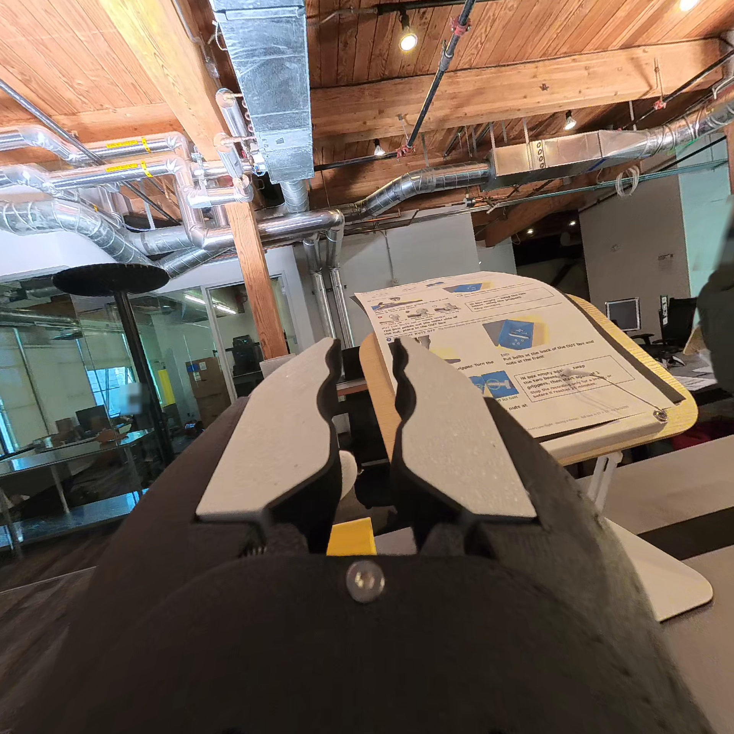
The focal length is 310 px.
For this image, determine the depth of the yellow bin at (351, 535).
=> 14 inches from the camera.
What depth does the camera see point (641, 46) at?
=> It's roughly 109 inches from the lens.
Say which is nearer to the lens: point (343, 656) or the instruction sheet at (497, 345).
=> point (343, 656)
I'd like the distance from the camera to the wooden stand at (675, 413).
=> I'd say 13 inches.
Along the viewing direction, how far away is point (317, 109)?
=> Its depth is about 98 inches.
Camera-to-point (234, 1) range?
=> Looks like 41 inches.
